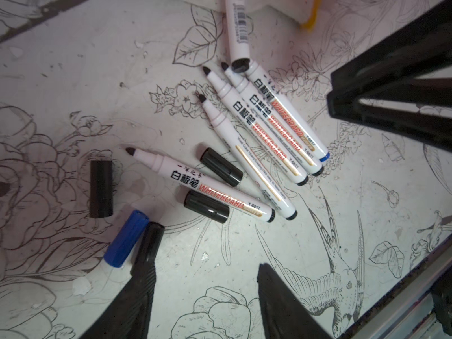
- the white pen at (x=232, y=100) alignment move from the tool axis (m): right 0.019 / up 0.064
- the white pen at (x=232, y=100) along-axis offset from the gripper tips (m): 0.091
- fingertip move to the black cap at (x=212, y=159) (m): right 0.003 / up 0.027 / forward 0.069
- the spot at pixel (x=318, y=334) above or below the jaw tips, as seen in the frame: below
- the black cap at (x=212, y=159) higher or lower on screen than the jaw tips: higher
